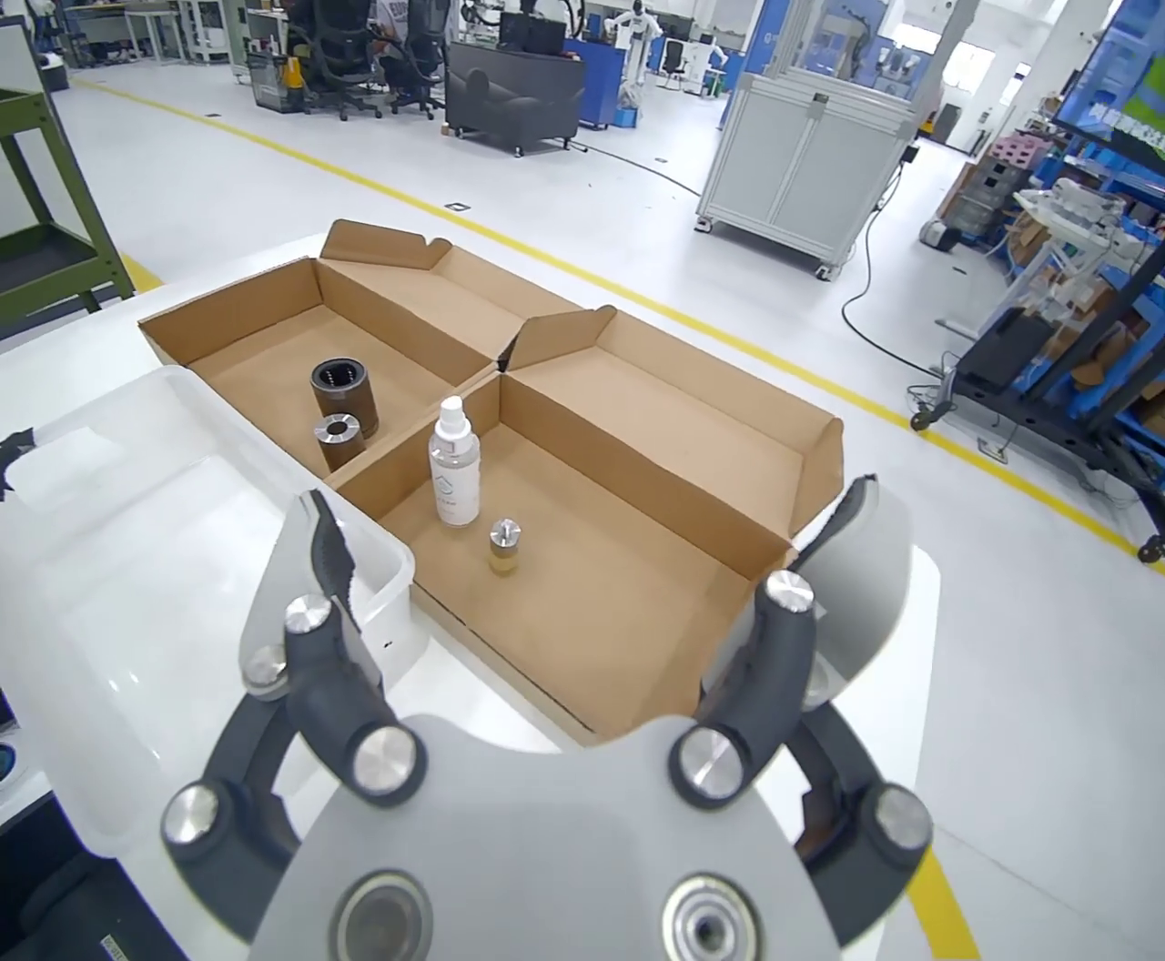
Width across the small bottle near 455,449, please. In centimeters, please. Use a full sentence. The small bottle near 455,449 measures 3.7 cm across.
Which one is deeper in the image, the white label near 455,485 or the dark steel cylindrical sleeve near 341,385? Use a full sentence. Ranking the dark steel cylindrical sleeve near 341,385 and the white label near 455,485 by depth, the farther comes out as the dark steel cylindrical sleeve.
